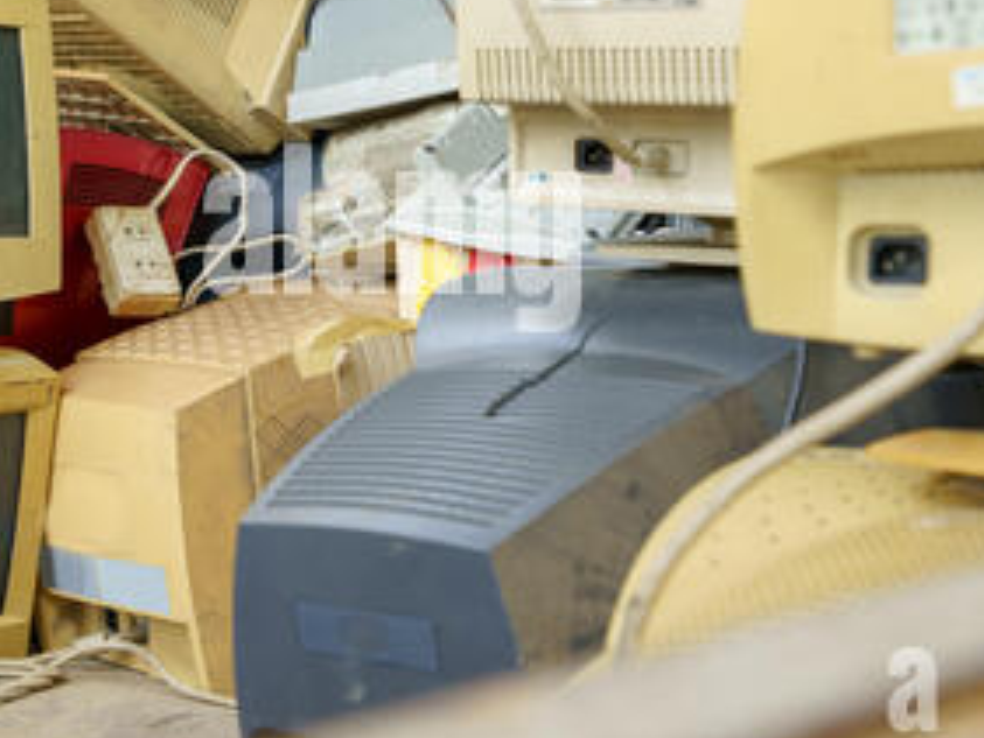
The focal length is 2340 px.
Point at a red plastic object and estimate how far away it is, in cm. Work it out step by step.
Pixel: (82, 194)
Endpoints: (36, 355), (148, 141)
Size in the image = sqrt((148 - 36)^2 + (355 - 141)^2) = 242 px
Actual size: about 27.4 cm
Depth = focal length * actual size / size in the image = 2340 * 27.4 / 242 = 264.9 cm
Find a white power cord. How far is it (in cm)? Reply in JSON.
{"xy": [824, 431], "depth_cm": 131.1}
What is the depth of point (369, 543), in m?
1.518
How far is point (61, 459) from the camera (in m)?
2.362
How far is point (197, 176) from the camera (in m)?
2.841
